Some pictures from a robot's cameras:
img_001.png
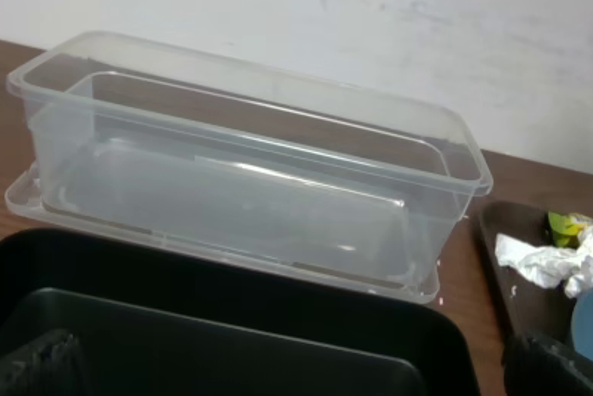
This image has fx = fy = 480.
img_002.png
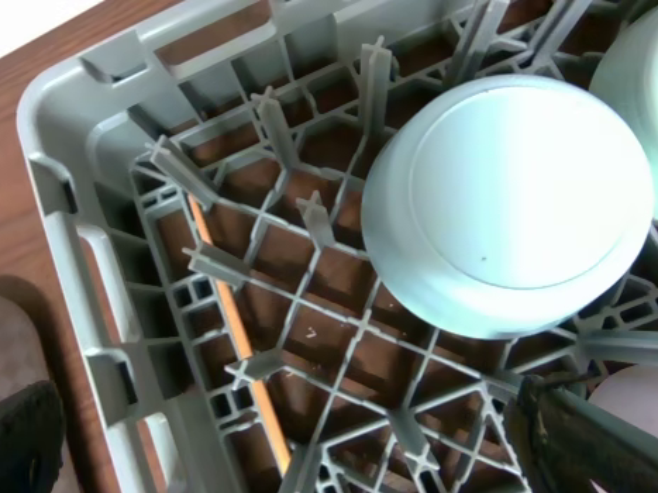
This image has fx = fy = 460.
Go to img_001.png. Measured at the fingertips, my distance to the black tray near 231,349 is 203mm.
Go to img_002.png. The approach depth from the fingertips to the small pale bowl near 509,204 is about 95mm.
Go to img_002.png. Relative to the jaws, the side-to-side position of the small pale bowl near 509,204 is 88mm to the right.
